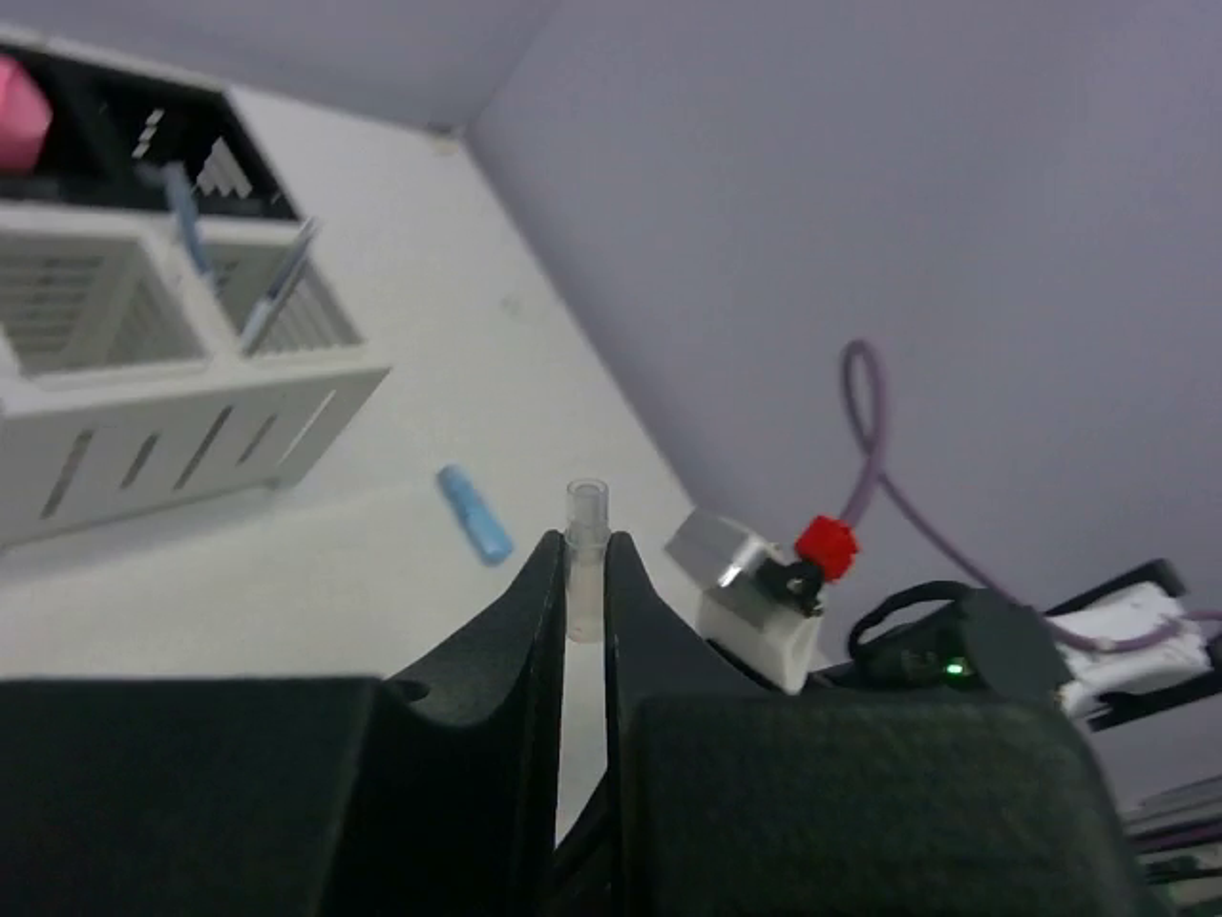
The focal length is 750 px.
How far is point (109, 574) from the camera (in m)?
0.39
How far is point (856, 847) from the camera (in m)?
0.03
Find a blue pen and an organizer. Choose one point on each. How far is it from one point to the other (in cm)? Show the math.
Blue pen: pixel (489, 539), depth ≈ 56.7 cm
Organizer: pixel (138, 409), depth ≈ 31.4 cm
Offset in the image plane ≈ 13.3 cm
Depth offset = 56.7 - 31.4 = 25.3 cm
Total distance = √(offset in the image plane² + depth offset²) = √(13.3² + 25.3²) = 28.6 cm
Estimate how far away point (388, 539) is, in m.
0.52
